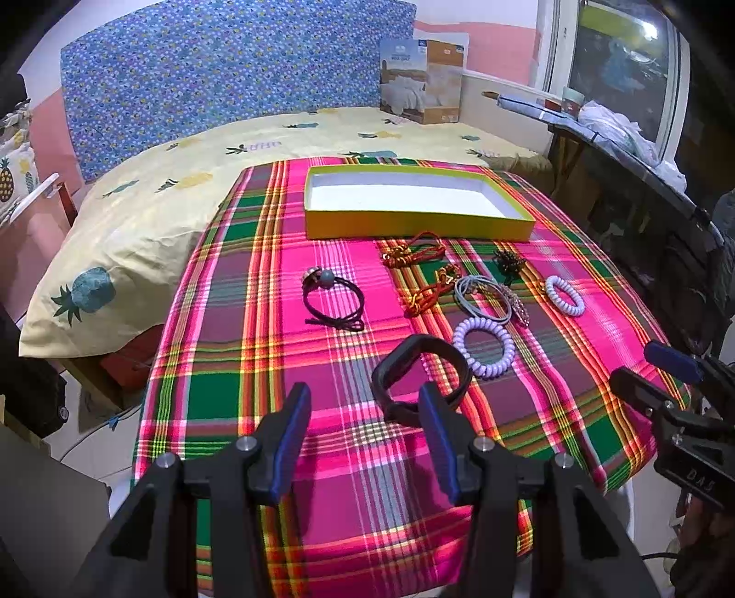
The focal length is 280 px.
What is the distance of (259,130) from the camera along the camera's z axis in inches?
38.44

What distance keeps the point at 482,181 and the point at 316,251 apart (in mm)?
312

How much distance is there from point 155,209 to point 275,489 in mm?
669

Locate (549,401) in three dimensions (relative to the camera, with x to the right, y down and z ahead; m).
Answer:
(0.136, 0.063, 0.167)

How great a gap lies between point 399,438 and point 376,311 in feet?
0.333

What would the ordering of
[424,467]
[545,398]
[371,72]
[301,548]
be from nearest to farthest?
[301,548] → [424,467] → [545,398] → [371,72]

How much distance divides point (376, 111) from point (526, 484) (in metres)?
1.772

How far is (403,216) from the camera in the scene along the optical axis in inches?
10.72

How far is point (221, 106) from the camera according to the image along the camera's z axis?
0.951 metres

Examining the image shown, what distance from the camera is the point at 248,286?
23.1 cm

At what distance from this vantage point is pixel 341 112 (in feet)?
4.034

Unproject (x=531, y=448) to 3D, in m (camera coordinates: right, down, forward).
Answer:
(0.109, 0.086, 0.145)

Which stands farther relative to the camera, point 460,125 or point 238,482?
point 460,125

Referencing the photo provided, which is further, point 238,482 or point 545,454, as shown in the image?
point 545,454

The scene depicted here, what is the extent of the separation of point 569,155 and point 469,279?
101.2 centimetres

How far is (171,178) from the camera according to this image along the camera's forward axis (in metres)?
0.626

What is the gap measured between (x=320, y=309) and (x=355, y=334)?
0.120 feet

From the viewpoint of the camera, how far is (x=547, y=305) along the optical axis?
24.1 cm

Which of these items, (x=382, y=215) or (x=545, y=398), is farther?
(x=382, y=215)

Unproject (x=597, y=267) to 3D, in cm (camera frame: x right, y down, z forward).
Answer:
(34.2, -7.1, 30.4)

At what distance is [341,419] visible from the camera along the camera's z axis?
160 millimetres

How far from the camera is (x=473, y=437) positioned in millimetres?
81

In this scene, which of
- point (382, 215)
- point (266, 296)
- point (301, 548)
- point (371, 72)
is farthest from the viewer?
point (371, 72)
